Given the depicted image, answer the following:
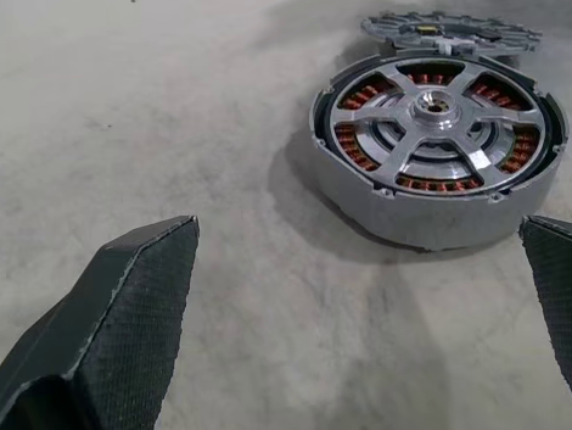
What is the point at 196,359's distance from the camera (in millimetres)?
127

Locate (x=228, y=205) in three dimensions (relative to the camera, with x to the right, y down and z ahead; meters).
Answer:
(-0.020, -0.003, 0.165)

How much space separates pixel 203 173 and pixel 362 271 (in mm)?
72

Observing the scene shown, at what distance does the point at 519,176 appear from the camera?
132 millimetres

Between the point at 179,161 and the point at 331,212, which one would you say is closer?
the point at 331,212

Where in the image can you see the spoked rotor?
[438, 129]

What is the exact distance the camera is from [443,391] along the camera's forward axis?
11.4 cm

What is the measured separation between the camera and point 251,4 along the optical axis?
0.908ft

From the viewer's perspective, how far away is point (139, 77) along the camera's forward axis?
230 mm

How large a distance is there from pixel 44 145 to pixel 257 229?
0.351 ft

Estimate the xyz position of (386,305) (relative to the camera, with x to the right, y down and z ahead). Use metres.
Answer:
(0.028, 0.025, 0.132)

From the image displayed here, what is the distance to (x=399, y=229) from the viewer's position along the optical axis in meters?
0.135

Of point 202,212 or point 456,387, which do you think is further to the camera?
point 202,212

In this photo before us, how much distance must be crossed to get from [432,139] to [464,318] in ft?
0.180

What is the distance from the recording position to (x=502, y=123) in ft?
0.481

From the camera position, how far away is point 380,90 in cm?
16.8

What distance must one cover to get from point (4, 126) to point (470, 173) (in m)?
0.199

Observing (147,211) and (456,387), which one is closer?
(456,387)
